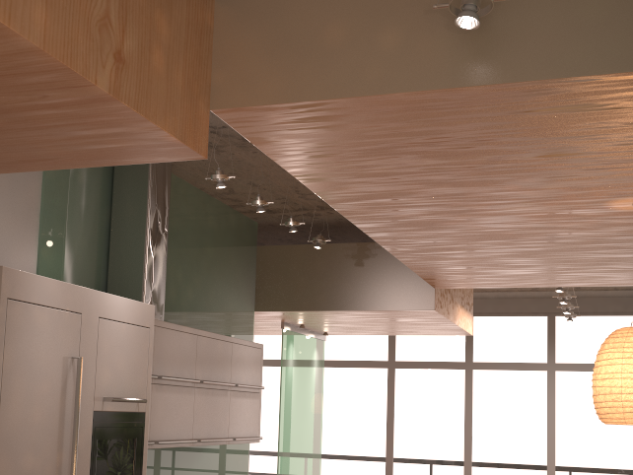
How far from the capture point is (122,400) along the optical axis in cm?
393

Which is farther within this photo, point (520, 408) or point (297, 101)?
point (520, 408)

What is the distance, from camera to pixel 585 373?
35.1 feet

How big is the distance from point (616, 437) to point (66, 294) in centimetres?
853

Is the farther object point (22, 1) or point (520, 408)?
point (520, 408)

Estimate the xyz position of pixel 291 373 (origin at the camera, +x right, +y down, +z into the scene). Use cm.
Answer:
(-25, 132, 839)

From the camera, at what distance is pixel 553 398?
10.7m

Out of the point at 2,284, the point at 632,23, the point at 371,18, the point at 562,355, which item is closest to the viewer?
the point at 632,23

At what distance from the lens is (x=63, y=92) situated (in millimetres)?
2424

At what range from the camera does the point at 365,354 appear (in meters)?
11.6

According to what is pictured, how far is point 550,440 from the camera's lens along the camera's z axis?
10652 mm

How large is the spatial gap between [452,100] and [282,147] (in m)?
0.80

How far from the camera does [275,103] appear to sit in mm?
2976

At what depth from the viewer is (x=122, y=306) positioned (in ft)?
13.3

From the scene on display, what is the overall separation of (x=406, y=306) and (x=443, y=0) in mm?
4406

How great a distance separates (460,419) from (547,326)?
1.60 metres

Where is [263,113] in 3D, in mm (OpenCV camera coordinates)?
(-184, -427, 3070)

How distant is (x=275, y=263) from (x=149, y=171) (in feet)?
7.94

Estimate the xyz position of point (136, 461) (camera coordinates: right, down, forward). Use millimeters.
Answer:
(-871, 1082, 4112)

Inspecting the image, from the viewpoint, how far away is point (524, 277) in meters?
6.32

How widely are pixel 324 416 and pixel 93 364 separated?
26.6 feet

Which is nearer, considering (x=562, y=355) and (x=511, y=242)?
(x=511, y=242)

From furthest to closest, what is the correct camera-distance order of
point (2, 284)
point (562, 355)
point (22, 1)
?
1. point (562, 355)
2. point (2, 284)
3. point (22, 1)
